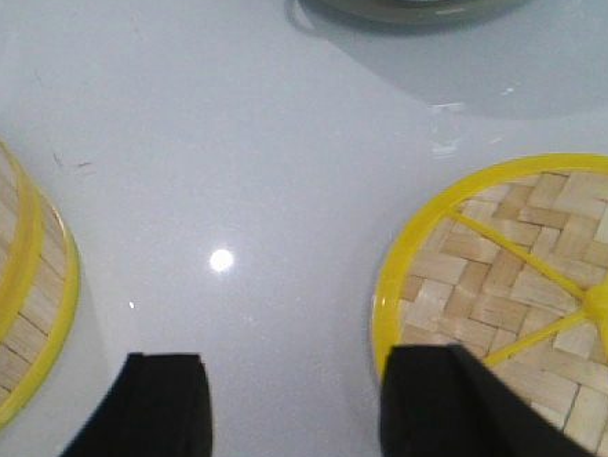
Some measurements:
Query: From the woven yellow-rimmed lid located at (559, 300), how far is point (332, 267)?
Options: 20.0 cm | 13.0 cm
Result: 13.0 cm
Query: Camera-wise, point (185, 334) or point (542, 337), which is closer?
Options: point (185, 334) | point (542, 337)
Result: point (542, 337)
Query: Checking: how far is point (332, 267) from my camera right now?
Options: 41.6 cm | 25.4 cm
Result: 41.6 cm
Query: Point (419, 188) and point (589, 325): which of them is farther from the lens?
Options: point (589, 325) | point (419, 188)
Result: point (419, 188)
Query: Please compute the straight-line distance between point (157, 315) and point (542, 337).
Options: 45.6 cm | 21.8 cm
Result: 21.8 cm
